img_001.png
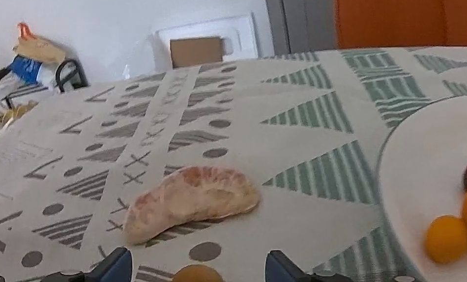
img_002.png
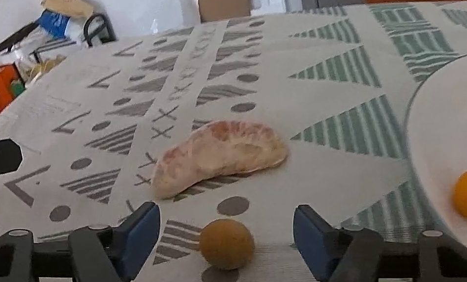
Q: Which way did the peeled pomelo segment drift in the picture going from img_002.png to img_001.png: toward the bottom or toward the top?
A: toward the bottom
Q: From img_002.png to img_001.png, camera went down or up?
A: up
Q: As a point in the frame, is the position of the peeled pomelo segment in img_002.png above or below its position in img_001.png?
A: above
